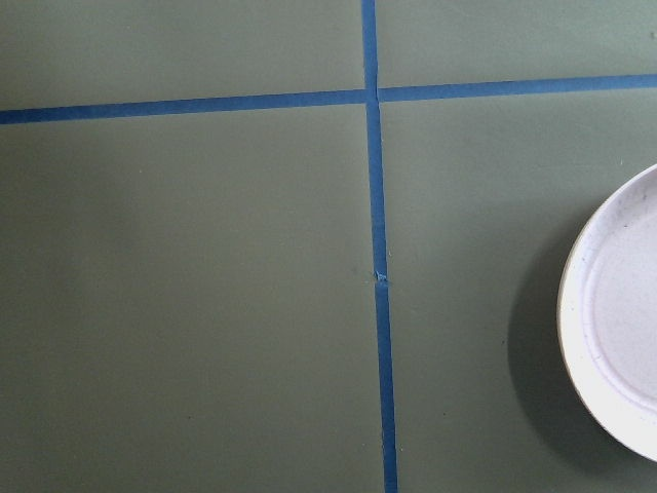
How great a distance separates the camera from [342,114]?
348mm

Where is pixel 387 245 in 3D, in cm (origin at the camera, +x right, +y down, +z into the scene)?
(4.3, -0.2, 35.3)

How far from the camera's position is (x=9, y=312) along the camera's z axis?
1.171ft

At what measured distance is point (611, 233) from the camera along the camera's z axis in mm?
343

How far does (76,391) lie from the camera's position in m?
0.360

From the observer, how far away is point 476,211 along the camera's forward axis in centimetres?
35.2

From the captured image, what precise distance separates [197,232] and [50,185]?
11.4 centimetres

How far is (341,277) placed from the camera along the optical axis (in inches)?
13.95

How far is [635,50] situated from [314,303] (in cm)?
29.8

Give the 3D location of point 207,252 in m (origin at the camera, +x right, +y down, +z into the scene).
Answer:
(-0.090, 0.002, 0.354)

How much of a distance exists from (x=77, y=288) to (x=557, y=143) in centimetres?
37.1

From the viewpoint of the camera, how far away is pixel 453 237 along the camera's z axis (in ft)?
1.157

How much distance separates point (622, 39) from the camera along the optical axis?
34.5 centimetres

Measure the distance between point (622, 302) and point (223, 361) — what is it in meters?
0.297

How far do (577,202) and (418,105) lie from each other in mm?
138

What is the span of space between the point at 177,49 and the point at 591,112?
1.002ft

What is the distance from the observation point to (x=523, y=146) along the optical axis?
13.75 inches

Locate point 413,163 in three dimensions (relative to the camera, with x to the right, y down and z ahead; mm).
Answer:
(62, -63, 350)
